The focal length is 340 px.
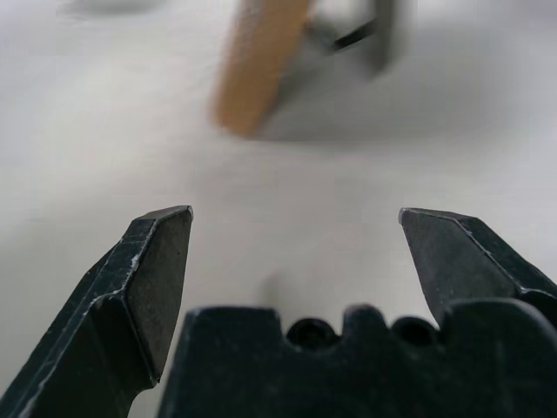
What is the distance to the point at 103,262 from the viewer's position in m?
0.064

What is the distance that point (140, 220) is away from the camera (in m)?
0.077

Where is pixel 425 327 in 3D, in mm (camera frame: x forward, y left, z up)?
(54, -24, -19)

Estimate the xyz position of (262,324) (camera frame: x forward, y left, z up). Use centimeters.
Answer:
(5.4, 0.2, -1.8)

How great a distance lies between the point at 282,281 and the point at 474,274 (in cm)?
7.1

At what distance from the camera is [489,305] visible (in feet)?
0.171

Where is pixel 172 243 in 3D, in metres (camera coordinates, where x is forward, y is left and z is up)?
(0.083, 0.024, -0.008)

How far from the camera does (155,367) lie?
67 mm

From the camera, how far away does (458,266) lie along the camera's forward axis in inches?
2.92

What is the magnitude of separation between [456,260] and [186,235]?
0.222 feet

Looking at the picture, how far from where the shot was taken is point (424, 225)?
9.0 cm

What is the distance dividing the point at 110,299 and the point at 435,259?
0.239ft

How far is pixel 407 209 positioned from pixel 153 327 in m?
0.075

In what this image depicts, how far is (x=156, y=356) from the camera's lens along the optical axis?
0.068 metres

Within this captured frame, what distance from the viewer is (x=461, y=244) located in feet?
0.238

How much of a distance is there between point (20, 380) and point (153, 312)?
0.023 meters

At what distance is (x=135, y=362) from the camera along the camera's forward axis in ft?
0.211

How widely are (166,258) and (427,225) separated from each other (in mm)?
65
